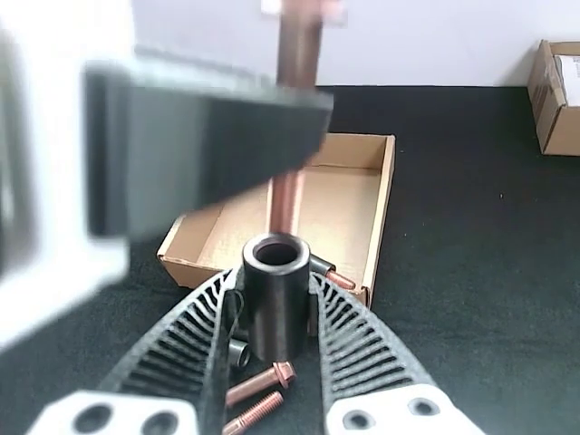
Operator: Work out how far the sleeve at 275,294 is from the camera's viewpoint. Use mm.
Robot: It's roughly 113mm from the lens.
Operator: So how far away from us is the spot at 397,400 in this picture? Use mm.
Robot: Estimated at 78mm.
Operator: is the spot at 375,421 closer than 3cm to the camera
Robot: No.
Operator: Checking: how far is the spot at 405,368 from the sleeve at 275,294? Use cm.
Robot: That's roughly 4.0cm.
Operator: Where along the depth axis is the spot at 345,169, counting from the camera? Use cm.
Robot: The camera is 39.4cm from the spot at 345,169.
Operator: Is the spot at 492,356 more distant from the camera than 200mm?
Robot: Yes.
